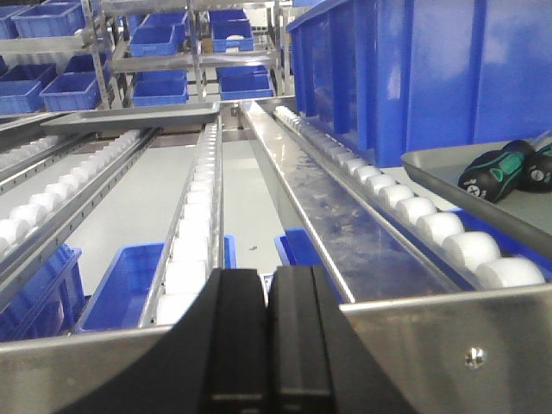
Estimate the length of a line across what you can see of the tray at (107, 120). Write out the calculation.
Physical span ≈ 34.6 cm
Endpoints: (40, 125), (218, 112)
Span in the image = √((218 − 40)² + (125 − 112)²) = 178 px
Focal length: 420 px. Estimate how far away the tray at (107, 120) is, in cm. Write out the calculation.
Distance = focal length × physical span ÷ span in the image = 420 × 34.6 ÷ 178 = 81.6 cm
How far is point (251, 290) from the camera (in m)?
0.103
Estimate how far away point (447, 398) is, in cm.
14.4
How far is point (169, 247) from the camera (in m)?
0.288
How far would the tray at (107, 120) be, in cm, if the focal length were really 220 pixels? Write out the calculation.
Distance = focal length × physical span ÷ span in the image = 220 × 34.6 ÷ 178 = 42.8 cm
